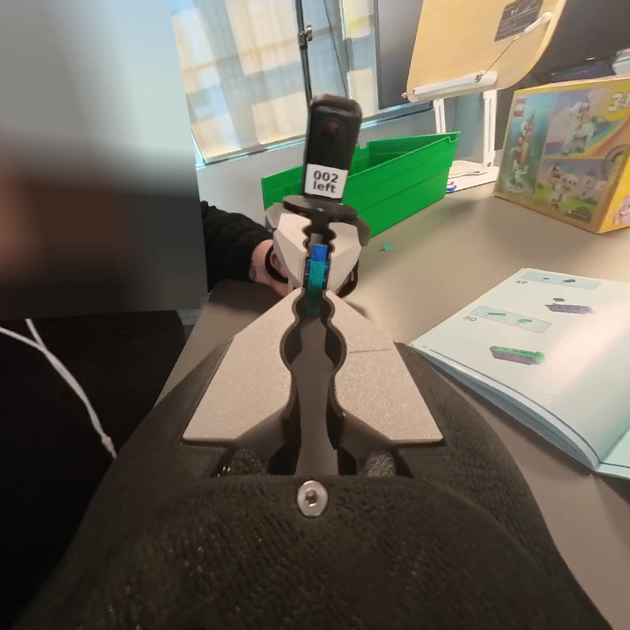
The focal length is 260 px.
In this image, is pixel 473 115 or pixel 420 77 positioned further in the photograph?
pixel 473 115

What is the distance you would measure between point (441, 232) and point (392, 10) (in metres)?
1.327

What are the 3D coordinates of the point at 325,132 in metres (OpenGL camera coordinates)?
(0.009, 0.156, -0.227)

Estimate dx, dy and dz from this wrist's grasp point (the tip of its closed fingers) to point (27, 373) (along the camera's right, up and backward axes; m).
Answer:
(-0.191, -0.052, -0.023)

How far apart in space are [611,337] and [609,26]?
1813 mm

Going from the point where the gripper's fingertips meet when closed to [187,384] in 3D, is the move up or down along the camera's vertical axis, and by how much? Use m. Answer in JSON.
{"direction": "down", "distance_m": 0.034}

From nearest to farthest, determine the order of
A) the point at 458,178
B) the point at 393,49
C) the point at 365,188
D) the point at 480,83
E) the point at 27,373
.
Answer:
the point at 27,373 → the point at 365,188 → the point at 480,83 → the point at 458,178 → the point at 393,49

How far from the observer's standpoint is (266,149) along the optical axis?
2.525 m

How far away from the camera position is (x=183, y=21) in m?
2.071

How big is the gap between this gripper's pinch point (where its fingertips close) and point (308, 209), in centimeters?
11.3

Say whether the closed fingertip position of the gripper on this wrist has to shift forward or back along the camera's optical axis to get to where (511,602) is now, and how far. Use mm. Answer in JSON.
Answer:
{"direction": "back", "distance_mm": 115}

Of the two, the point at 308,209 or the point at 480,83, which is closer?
the point at 308,209

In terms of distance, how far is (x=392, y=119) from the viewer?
2438mm

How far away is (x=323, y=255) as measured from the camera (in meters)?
0.145

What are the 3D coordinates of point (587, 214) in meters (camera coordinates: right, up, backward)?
(0.320, 0.118, -0.310)

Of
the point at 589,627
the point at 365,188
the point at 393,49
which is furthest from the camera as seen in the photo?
the point at 393,49

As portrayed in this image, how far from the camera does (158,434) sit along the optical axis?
0.215 feet

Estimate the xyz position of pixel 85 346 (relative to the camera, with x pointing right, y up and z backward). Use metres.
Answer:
(-0.186, -0.025, -0.214)

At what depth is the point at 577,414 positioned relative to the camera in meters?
0.150

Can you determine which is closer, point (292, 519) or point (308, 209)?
point (292, 519)

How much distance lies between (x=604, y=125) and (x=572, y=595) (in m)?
0.425

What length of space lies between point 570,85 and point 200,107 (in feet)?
9.687

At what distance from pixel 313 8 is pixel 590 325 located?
10.020 ft

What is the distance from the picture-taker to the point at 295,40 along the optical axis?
2144 mm

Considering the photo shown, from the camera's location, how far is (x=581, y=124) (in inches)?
11.70

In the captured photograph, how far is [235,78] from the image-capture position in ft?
7.458

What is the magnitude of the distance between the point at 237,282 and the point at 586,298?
15.31 inches
